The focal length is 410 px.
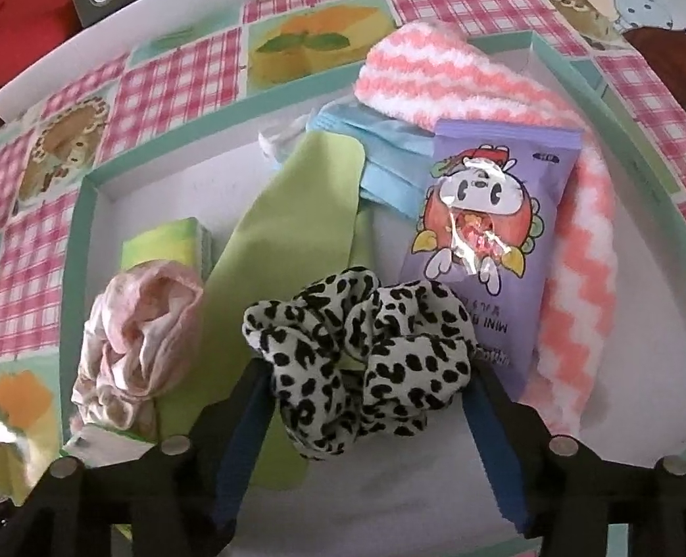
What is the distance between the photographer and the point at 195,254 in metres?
0.180

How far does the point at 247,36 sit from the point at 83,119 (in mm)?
171

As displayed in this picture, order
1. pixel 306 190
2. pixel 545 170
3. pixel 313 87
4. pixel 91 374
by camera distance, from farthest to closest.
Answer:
pixel 313 87 > pixel 306 190 > pixel 91 374 > pixel 545 170

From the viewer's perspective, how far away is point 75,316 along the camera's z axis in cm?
18.6

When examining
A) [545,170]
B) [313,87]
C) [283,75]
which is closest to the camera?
[545,170]

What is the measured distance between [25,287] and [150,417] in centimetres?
19.7

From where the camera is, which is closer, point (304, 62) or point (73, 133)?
point (304, 62)

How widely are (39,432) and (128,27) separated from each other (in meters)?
0.408

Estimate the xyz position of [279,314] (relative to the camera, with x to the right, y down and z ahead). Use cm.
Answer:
(-2.0, 1.1, 12.4)

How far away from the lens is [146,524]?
2.22 inches

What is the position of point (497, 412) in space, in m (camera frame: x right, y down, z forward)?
(0.038, 0.033, 0.091)

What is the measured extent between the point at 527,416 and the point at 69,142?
391 mm

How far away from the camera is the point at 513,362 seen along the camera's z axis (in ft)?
0.423

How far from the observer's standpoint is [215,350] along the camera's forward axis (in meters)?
0.151

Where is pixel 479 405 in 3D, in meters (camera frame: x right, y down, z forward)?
(0.037, 0.035, 0.102)

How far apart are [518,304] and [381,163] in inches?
3.53

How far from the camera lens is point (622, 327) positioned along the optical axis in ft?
0.480

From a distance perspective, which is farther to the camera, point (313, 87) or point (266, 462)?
point (313, 87)

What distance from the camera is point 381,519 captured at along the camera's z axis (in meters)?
0.141

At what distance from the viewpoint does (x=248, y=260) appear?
16.2 centimetres

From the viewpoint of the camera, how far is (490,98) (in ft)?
0.497

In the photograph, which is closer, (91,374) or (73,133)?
(91,374)

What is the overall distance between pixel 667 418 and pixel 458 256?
0.403 ft
